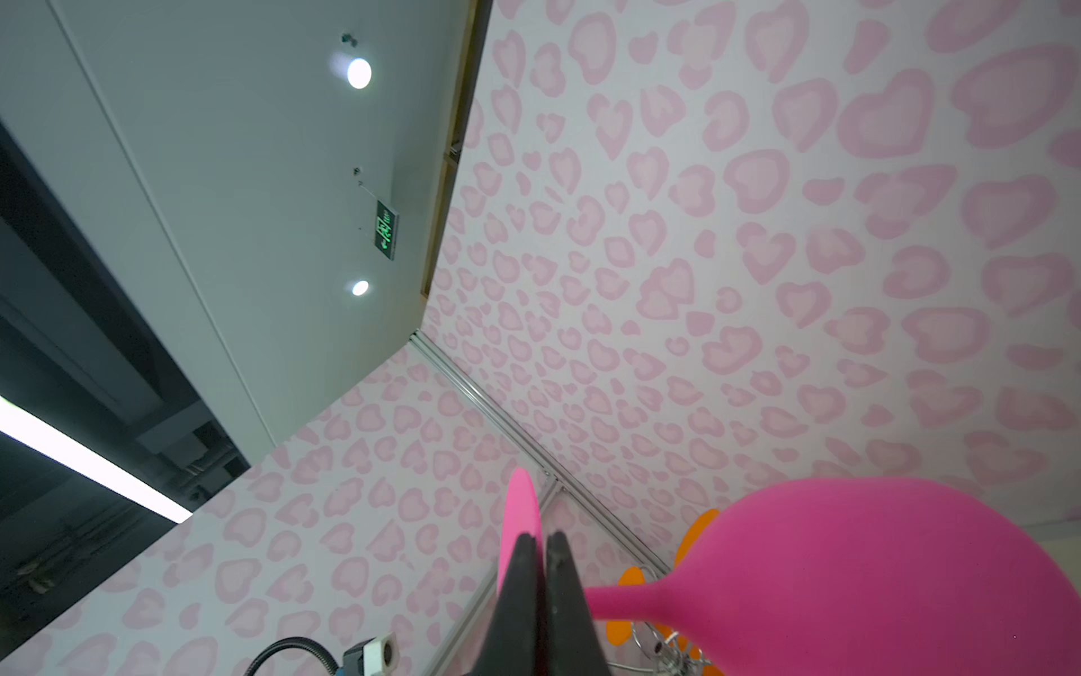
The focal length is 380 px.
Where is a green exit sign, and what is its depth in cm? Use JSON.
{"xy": [387, 230], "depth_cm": 217.1}
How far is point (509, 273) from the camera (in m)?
0.793
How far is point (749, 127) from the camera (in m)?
0.442
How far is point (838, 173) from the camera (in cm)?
41.6
